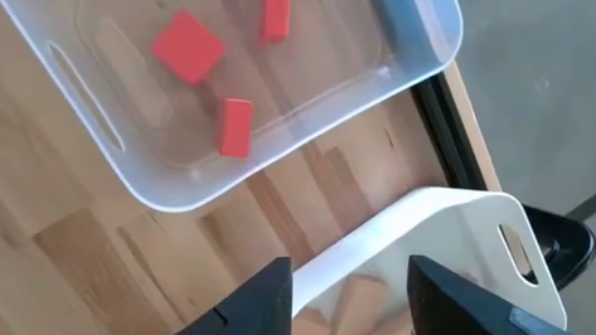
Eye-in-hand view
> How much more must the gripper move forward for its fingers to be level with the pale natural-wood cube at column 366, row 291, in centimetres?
18.0 cm.
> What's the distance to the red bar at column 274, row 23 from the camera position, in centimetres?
24.3 cm.
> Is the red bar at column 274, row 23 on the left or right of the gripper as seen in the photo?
Left.
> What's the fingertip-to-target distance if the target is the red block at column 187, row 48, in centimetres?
18.2 cm.
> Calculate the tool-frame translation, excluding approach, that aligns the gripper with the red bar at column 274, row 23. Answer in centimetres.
Left 3.6 cm; up 7.1 cm.
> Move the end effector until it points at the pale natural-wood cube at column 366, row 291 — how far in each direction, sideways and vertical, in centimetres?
Right 2.9 cm; down 12.2 cm.
